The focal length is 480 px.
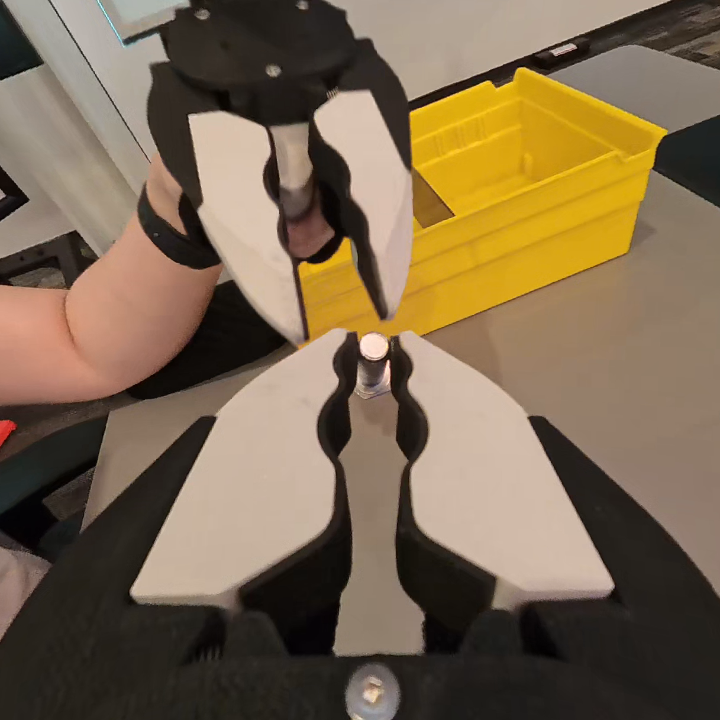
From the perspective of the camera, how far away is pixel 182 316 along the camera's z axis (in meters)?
0.385

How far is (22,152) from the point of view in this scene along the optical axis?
2.324 meters

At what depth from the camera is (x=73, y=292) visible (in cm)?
38.0

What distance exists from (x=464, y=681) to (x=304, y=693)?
0.017 metres

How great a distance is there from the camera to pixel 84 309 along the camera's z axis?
1.219 ft

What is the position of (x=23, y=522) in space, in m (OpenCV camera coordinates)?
(-0.403, 0.196, 0.597)

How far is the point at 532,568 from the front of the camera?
6.6cm

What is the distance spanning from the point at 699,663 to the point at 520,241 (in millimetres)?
333

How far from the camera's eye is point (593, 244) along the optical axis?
0.373m

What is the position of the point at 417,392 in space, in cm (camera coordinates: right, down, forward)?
(1.3, 0.7, 10.3)

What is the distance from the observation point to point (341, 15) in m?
0.197

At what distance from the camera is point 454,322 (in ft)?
1.313

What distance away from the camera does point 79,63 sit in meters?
2.241

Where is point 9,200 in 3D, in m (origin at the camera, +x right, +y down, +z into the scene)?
(-0.598, -0.275, 0.855)
